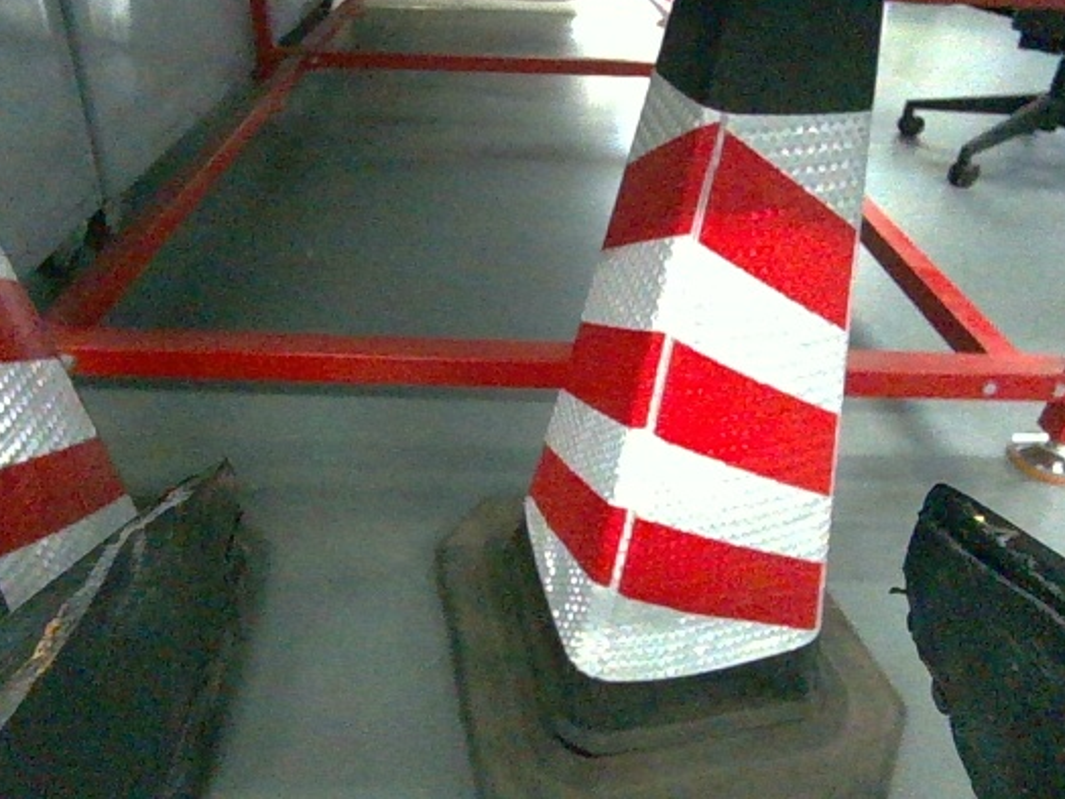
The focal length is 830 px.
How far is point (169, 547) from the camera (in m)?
0.084
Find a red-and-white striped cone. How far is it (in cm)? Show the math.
Position in the image: (677, 505)
Edges: (604, 244), (853, 269)
Size in pixels = √((853 - 604)² + (269 - 244)²) = 250 px
Actual size ≈ 16.0 cm
Distance from the camera = focal length × actual size / size in pixels = 830 × 16.0 / 250 = 53.1 cm
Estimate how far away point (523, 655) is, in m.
0.699
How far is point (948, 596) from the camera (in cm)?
9.1
